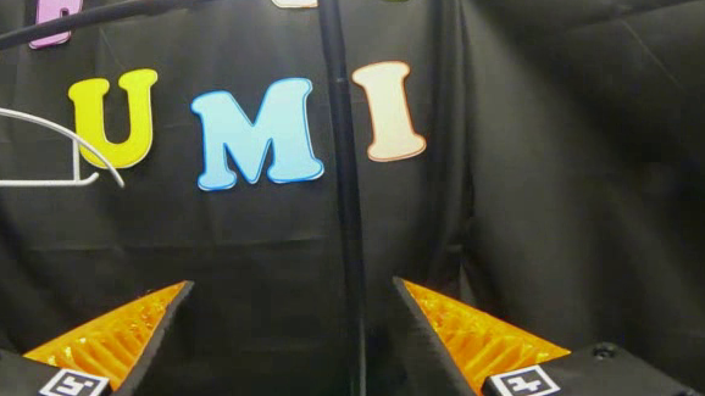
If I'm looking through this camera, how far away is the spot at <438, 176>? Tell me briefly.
From where the picture was taken, the spot at <438, 176> is about 105.2 centimeters away.
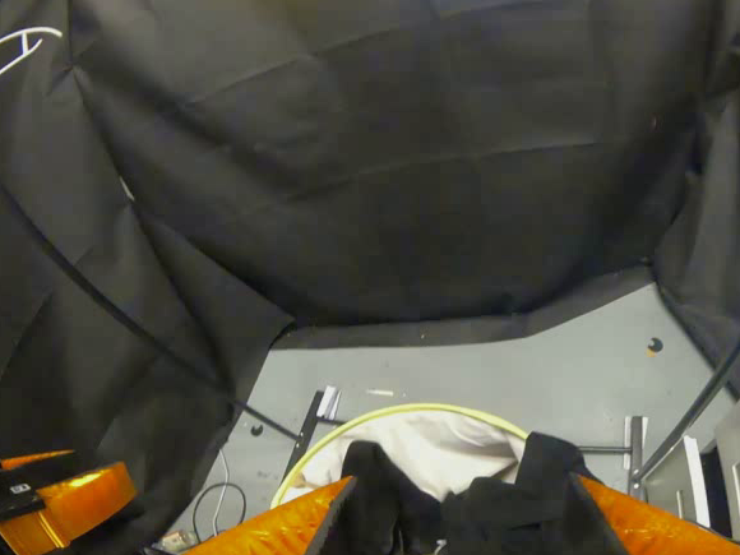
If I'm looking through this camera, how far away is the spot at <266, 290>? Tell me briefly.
From where the picture was taken, the spot at <266, 290> is about 127.2 centimeters away.
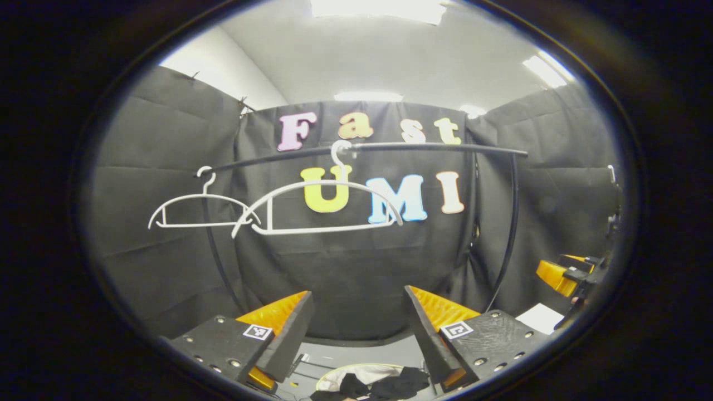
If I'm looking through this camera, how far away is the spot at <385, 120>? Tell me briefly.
From where the picture was taken, the spot at <385, 120> is about 111.3 centimeters away.
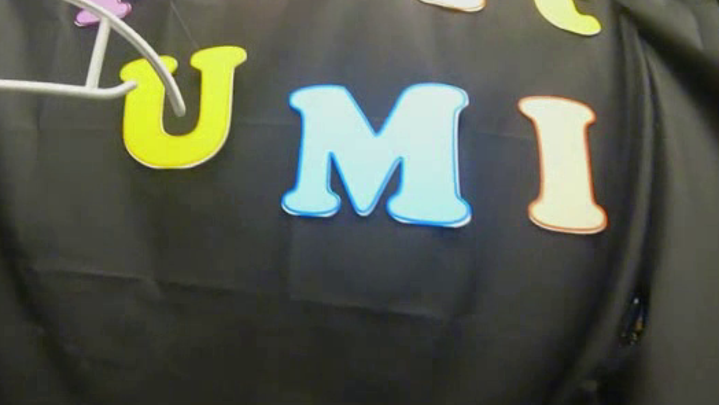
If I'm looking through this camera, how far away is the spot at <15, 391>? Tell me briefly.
From where the picture was taken, the spot at <15, 391> is about 77.3 centimeters away.
